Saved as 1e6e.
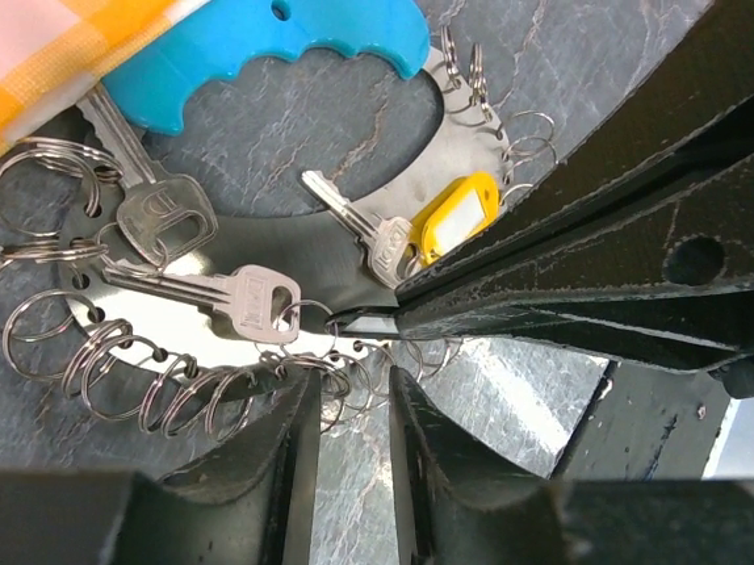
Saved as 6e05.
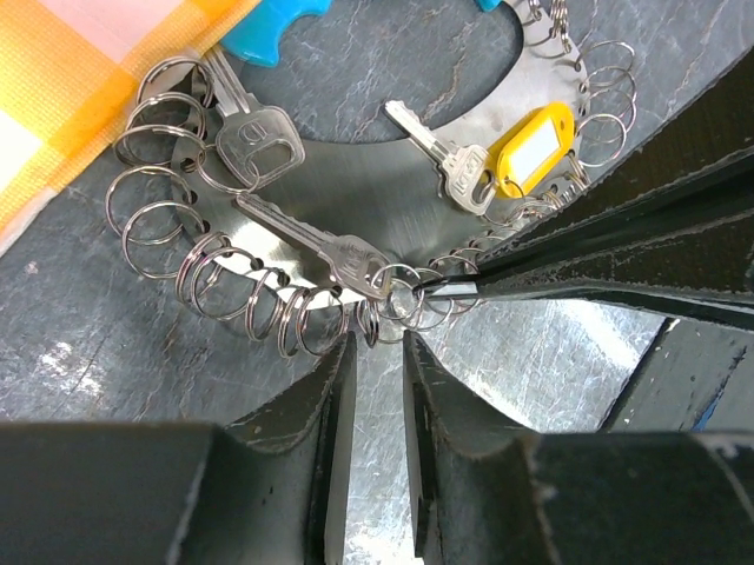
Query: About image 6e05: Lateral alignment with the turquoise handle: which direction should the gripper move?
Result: left
